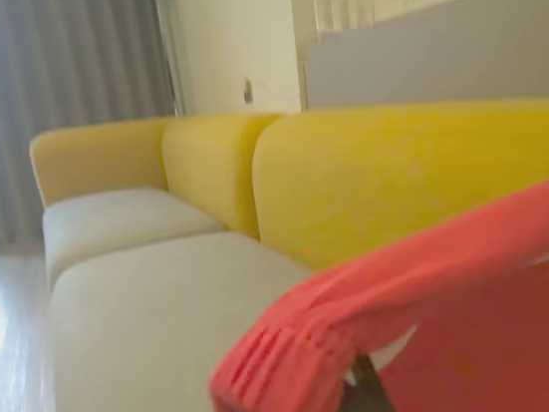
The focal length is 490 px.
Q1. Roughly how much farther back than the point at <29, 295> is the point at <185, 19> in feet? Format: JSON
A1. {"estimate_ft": 2}

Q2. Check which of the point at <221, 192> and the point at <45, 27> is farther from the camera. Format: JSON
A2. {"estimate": "point at <45, 27>"}

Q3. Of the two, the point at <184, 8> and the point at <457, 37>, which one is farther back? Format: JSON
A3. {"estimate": "point at <184, 8>"}

